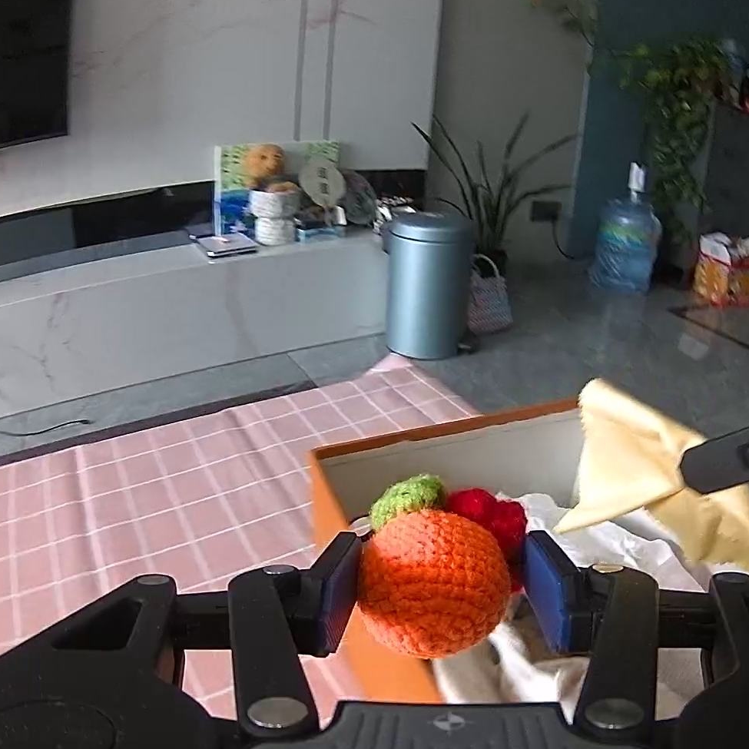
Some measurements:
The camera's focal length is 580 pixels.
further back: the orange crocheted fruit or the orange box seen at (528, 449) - The orange box
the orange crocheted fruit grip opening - 0.035 m
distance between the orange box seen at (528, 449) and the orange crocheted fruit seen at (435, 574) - 0.270 m
